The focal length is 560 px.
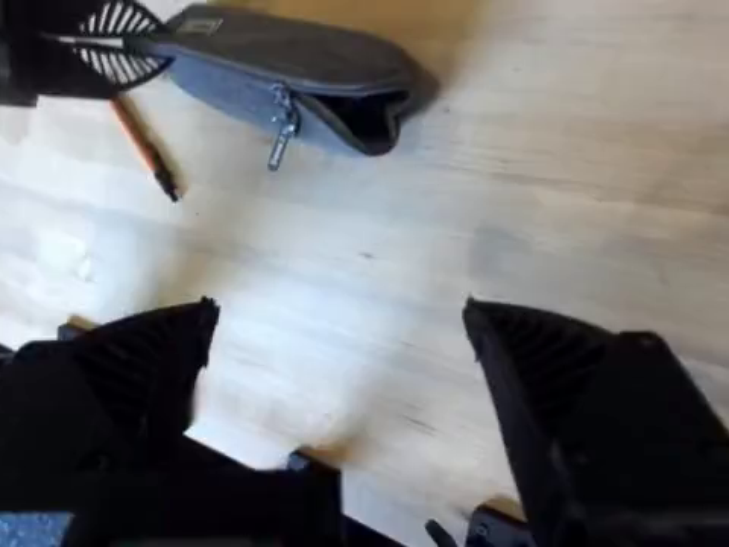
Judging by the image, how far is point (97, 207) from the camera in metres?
0.588

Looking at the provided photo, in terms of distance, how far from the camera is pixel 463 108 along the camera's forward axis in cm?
39.3

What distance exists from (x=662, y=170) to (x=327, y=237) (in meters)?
0.243

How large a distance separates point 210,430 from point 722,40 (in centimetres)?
52.7

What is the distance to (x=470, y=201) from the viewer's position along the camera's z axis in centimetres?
40.2

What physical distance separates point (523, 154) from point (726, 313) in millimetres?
155

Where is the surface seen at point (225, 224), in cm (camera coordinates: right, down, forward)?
(-12.9, -4.6, 50.9)

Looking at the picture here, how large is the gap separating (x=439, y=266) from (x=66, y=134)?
1.467 ft

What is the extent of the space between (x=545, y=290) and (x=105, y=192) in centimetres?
45.5

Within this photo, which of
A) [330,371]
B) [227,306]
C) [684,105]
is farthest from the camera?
[227,306]

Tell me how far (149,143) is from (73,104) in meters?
0.122

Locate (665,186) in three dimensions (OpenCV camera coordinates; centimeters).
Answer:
(18.2, -5.3, 34.6)

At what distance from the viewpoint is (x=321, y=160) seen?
0.451m

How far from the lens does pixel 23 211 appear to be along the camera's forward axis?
2.137 feet

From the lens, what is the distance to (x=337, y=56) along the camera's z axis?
1.215 ft

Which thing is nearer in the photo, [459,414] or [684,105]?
[684,105]

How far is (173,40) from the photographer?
39.4 cm

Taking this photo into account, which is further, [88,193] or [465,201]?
[88,193]

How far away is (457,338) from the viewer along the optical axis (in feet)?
1.383

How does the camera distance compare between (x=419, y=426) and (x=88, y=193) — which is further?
(x=88, y=193)

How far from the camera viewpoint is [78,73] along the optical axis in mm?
389

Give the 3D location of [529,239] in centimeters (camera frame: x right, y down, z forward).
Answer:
(11.2, -2.3, 38.7)

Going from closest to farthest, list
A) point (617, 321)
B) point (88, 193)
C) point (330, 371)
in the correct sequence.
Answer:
point (617, 321)
point (330, 371)
point (88, 193)
